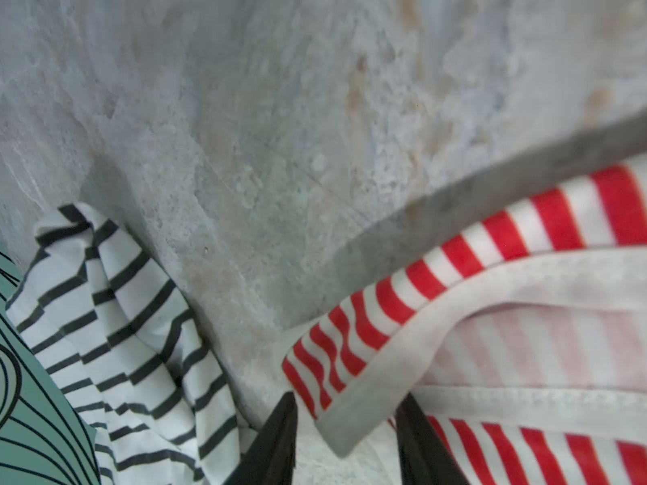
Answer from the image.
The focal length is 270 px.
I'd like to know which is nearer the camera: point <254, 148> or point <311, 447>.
point <254, 148>
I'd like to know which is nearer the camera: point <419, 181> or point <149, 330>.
point <419, 181>
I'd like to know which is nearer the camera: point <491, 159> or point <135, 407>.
point <491, 159>
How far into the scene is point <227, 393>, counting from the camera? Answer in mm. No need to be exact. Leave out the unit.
142
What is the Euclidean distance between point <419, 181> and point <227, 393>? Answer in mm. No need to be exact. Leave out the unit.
135
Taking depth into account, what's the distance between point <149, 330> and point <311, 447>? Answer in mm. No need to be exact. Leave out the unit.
97
